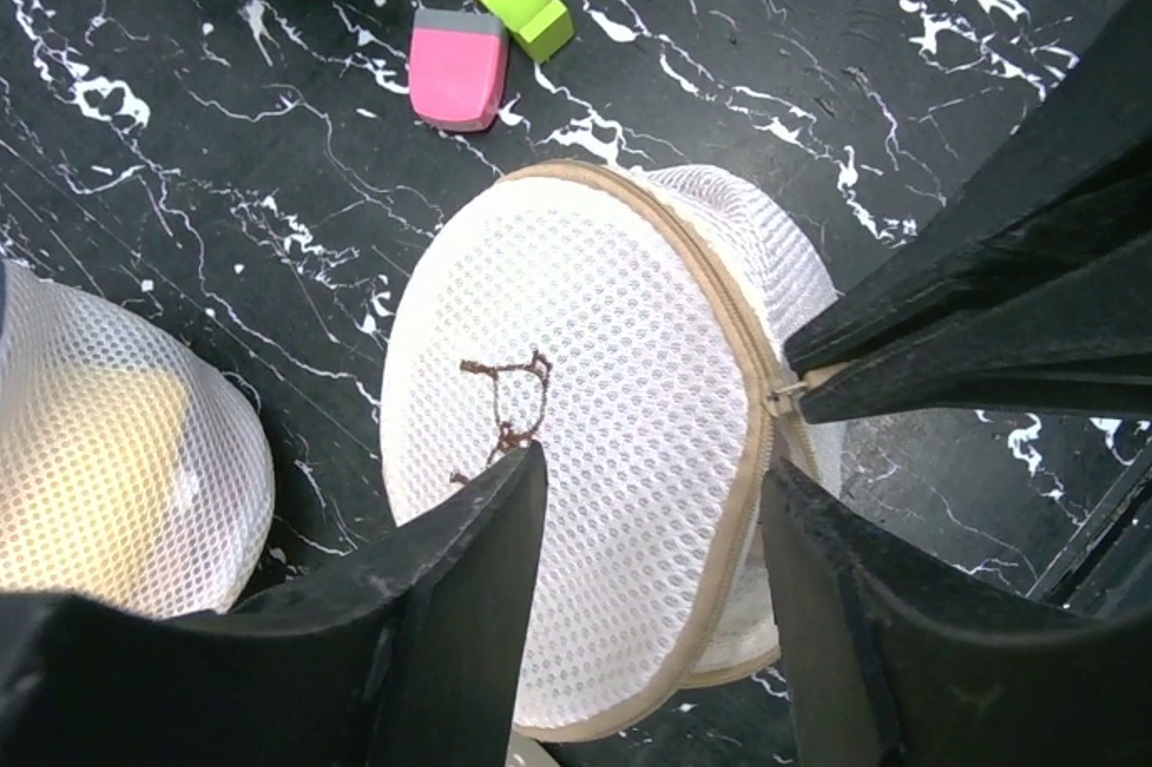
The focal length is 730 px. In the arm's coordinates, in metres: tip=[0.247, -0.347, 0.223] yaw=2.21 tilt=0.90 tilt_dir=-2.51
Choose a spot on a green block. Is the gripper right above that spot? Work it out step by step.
Green block: pixel (532, 14)
Spot straight below the gripper: (651, 453)
Error right in the image ≈ -0.059 m
Error up in the image ≈ 0.199 m
Image right, in the arm's axes = (cos(yaw), sin(yaw)) = (cos(2.21), sin(2.21)) = (-0.597, 0.803)
Image up, in the arm's axes = (-sin(yaw), cos(yaw)) = (-0.803, -0.597)
Move = error right × image right + error up × image up = -0.059 × (-0.597, 0.803) + 0.199 × (-0.803, -0.597) = (-0.125, -0.166) m
New position = tip + move = (0.247, -0.347) + (-0.125, -0.166) = (0.122, -0.513) m
Distance to move = √((-0.125)² + (-0.166)²) = 0.208 m
Lined up (within 0.02 m)? 0.208 ≥ 0.02, so no
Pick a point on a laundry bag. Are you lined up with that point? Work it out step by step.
Laundry bag: pixel (616, 289)
Spot straight below the gripper: (651, 453)
Error right in the image ≈ -0.009 m
Error up in the image ≈ 0.042 m
Image right, in the arm's axes = (cos(yaw), sin(yaw)) = (cos(2.21), sin(2.21)) = (-0.597, 0.803)
Image up, in the arm's axes = (-sin(yaw), cos(yaw)) = (-0.803, -0.597)
Move = error right × image right + error up × image up = -0.009 × (-0.597, 0.803) + 0.042 × (-0.803, -0.597) = (-0.028, -0.032) m
New position = tip + move = (0.247, -0.347) + (-0.028, -0.032) = (0.219, -0.379) m
Distance to move = √((-0.028)² + (-0.032)²) = 0.043 m
Lined up (within 0.02 m)? 0.043 ≥ 0.02, so no
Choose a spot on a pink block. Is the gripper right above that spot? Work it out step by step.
Pink block: pixel (457, 39)
Spot straight below the gripper: (651, 453)
Error right in the image ≈ -0.094 m
Error up in the image ≈ 0.185 m
Image right, in the arm's axes = (cos(yaw), sin(yaw)) = (cos(2.21), sin(2.21)) = (-0.597, 0.803)
Image up, in the arm's axes = (-sin(yaw), cos(yaw)) = (-0.803, -0.597)
Move = error right × image right + error up × image up = -0.094 × (-0.597, 0.803) + 0.185 × (-0.803, -0.597) = (-0.092, -0.186) m
New position = tip + move = (0.247, -0.347) + (-0.092, -0.186) = (0.155, -0.533) m
Distance to move = √((-0.092)² + (-0.186)²) = 0.208 m
Lined up (within 0.02 m)? 0.208 ≥ 0.02, so no
